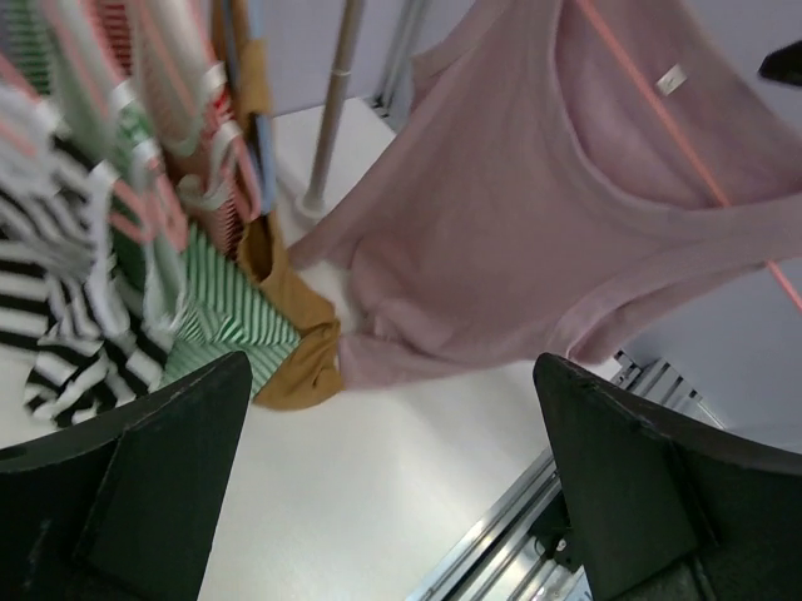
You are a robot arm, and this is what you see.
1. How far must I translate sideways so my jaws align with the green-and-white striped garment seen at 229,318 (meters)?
0.185 m left.
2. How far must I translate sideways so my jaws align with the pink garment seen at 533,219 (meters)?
0.115 m right.
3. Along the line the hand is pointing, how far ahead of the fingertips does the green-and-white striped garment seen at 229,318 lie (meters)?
~0.244 m.
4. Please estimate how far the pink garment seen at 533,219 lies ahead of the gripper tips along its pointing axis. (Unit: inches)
~10.0 in.
